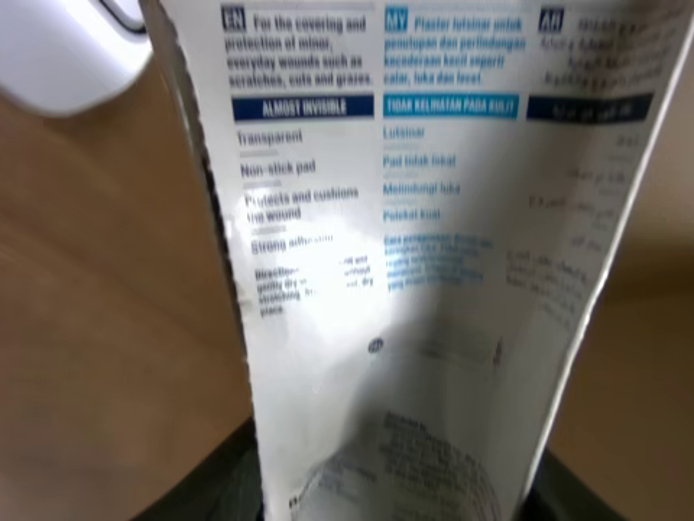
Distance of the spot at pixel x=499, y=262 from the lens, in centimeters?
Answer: 8.4
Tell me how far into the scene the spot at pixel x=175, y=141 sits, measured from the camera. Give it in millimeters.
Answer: 396
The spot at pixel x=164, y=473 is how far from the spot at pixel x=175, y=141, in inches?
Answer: 9.9
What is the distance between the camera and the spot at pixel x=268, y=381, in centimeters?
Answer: 8.2
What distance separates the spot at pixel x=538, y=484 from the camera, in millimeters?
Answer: 64
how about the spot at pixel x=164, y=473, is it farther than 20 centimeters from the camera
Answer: Yes.
